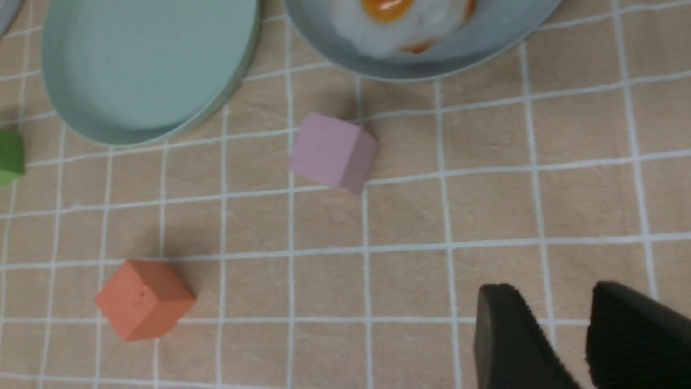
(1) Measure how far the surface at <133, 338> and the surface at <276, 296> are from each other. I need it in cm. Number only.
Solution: 8.8
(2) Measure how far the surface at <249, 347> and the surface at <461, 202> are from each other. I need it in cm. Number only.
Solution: 15.4
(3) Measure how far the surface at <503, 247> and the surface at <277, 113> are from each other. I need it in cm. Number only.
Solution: 16.5
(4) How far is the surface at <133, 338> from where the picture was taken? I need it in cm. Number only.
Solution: 29.4
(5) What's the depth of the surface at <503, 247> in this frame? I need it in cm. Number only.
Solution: 25.8
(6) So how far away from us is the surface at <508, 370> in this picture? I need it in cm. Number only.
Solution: 7.6
